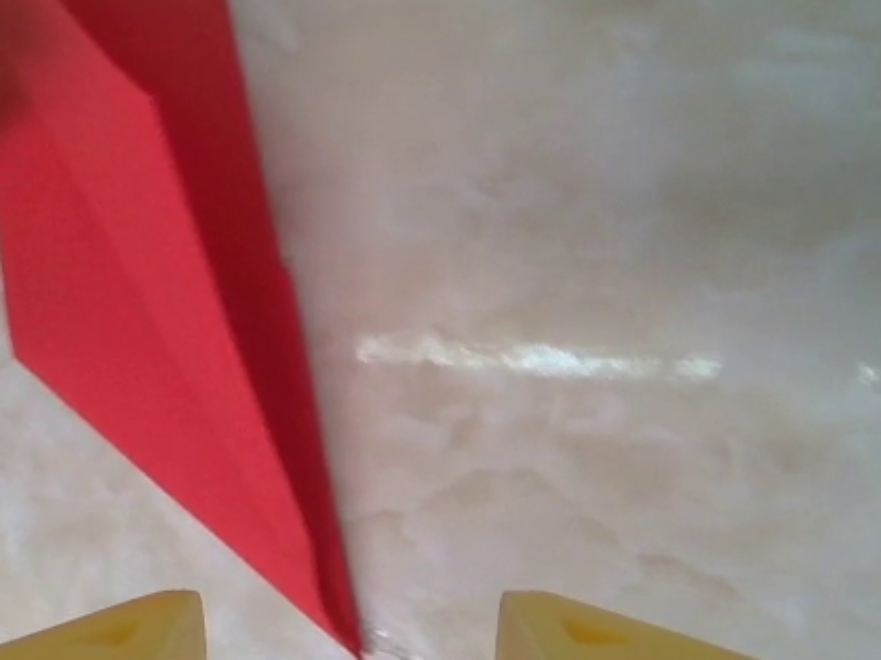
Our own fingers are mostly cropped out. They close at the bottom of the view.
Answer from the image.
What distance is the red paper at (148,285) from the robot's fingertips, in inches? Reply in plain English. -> Distance from the fingertips to the red paper at (148,285): 5.1 in.
